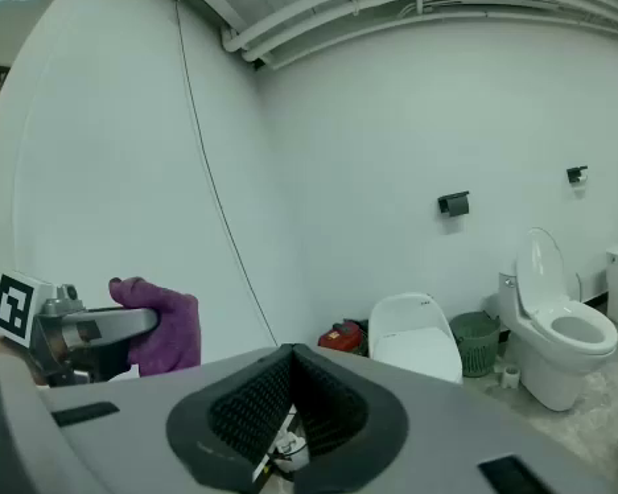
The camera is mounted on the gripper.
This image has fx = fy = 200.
### Depth reading at the spot at pixel column 412, row 106 (meters)? Answer in JSON.
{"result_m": 1.10}

### Depth reading at the spot at pixel column 318, row 123 (meters)? Answer in JSON.
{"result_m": 1.32}

### Depth reading at the spot at pixel column 366, row 287 (meters)? Answer in JSON.
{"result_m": 1.38}

### Depth reading at the spot at pixel column 318, row 309 (meters)? Answer in JSON.
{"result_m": 1.52}

### Depth reading at the spot at pixel column 292, row 217 (meters)? Answer in JSON.
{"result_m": 1.49}

